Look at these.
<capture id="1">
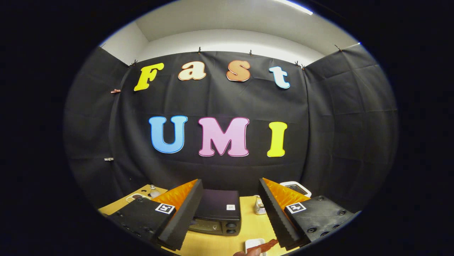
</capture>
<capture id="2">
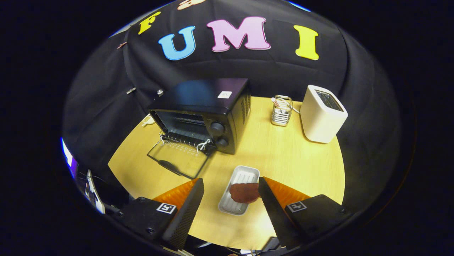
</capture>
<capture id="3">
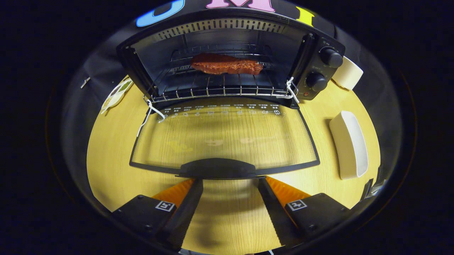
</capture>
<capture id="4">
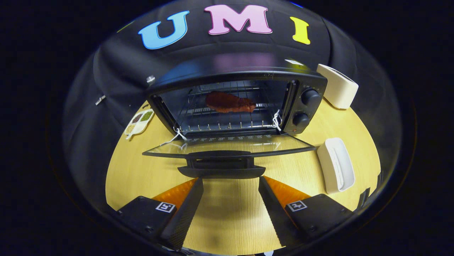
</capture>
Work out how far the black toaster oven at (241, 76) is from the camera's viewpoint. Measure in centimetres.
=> ~15.5 cm
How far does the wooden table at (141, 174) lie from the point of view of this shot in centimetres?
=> ~24.8 cm
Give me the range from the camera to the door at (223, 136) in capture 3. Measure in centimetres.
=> ~17.9 cm
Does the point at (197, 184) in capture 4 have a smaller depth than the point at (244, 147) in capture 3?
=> Yes
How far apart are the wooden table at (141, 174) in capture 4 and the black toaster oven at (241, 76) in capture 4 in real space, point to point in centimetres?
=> ~37.7 cm
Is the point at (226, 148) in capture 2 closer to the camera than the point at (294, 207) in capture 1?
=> No
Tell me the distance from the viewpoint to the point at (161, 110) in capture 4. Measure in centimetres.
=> ~21.1 cm
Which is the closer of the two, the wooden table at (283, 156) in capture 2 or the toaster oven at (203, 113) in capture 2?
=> The toaster oven
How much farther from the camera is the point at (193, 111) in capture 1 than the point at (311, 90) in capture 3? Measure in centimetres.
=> 65.5 cm
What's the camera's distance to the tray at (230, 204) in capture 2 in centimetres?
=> ~25.8 cm
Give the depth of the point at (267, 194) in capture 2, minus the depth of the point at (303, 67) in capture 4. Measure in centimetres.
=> -5.7 cm
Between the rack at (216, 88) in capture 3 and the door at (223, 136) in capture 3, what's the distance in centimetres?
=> ~8.9 cm
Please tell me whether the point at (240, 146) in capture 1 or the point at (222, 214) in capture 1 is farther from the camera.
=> The point at (240, 146) in capture 1
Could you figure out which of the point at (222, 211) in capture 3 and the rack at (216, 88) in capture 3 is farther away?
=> The rack at (216, 88) in capture 3
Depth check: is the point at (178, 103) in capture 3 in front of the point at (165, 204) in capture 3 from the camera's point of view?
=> No
